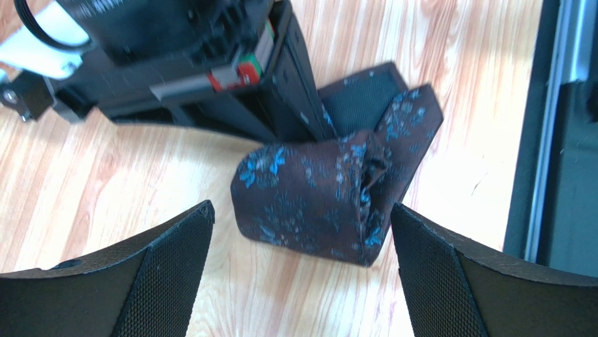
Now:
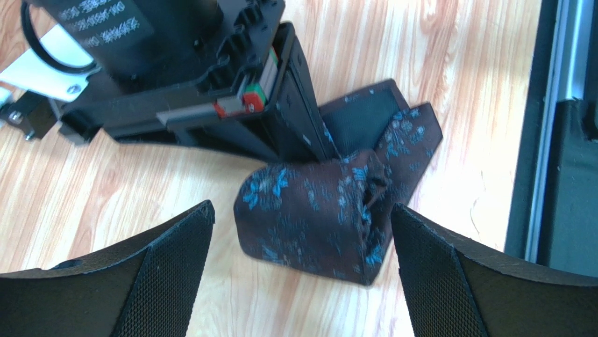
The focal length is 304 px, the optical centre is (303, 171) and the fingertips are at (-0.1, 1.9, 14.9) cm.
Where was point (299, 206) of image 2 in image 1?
[296, 183]
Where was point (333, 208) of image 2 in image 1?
[330, 184]
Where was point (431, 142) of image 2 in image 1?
[431, 123]
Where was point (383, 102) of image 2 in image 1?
[383, 84]
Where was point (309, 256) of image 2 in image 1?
[307, 235]
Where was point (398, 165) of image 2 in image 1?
[398, 147]
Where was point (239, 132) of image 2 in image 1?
[236, 110]
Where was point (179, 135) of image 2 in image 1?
[175, 113]
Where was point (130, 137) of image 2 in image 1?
[126, 117]
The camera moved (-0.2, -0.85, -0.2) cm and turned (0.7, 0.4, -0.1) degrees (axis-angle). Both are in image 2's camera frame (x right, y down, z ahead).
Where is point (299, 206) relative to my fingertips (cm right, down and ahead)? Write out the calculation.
Match in image 1: (296, 183)
Lens distortion: small
Corrected for the turn = (296, 183) rotated by (-0.7, -0.4, 0.1) degrees = (294, 187)
Shift in y = 187 - 206 = -19 px
Pixels from centre = 187 - 171 = 16 px
Depth = (focal length * move down - pixels from centre * move ahead) / shift = (304 * (-0.85) - 16 * (-0.2)) / (-19) = (-258.4 - (-3.2)) / (-19) = -255.2 / (-19) = 13.4 cm
Right of the camera = (x - centre x) * depth / focal length = (299 - 303) * 13.4 / 304 = -0.2 cm
Down from the camera = (y - centre y) * depth / focal length = (206 - 171) * 13.4 / 304 = 1.5 cm
Offset = (right, down, depth) - fingertips = (-0.2, 1.5, 13.4) - (-0.1, 1.9, 14.9) = (-0.1, -0.4, -1.5) cm
Between the fingers? maybe
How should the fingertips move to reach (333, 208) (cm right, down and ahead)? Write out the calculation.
Match in image 1: (330, 184)
Lens distortion: small
Corrected for the turn = (330, 184) rotated by (-0.7, -0.4, 0.1) degrees = (328, 188)
Shift in y = 188 - 208 = -20 px
Pixels from centre = 188 - 171 = 17 px
Depth = (focal length * move down - pixels from centre * move ahead) / shift = (304 * (-0.85) - 17 * (-0.2)) / (-20) = (-258.4 - (-3.4)) / (-20) = -255 / (-20) = 12.8 cm
Right of the camera = (x - centre x) * depth / focal length = (333 - 303) * 12.8 / 304 = 1.3 cm
Down from the camera = (y - centre y) * depth / focal length = (208 - 171) * 12.8 / 304 = 1.6 cm
Offset = (right, down, depth) - fingertips = (1.3, 1.6, 12.8) - (-0.1, 1.9, 14.9) = (1.4, -0.3, -2.1) cm
Between the fingers? no
